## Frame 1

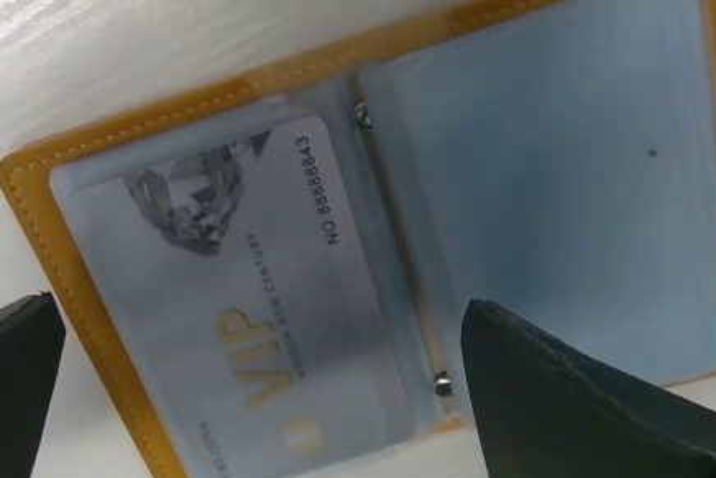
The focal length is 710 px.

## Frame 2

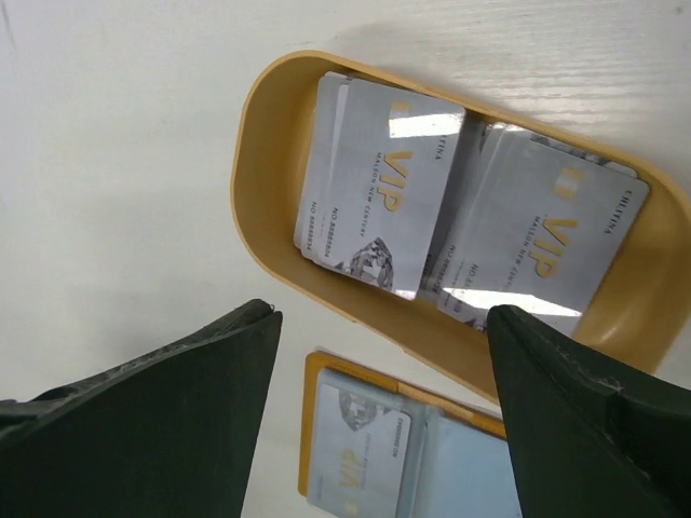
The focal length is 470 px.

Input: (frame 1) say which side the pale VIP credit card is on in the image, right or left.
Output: left
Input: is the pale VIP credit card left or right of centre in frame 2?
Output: right
